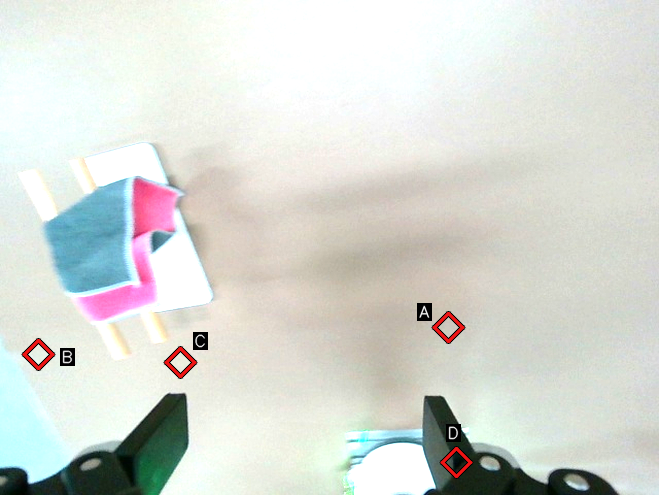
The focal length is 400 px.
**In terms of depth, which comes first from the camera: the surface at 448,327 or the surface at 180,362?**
The surface at 448,327

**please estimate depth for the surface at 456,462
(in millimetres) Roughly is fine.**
Approx. 112 mm

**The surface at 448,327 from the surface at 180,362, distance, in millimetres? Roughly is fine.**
Approx. 439 mm

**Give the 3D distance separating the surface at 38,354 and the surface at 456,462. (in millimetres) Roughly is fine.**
Approx. 818 mm

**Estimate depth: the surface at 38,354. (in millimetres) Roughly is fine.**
Approx. 700 mm

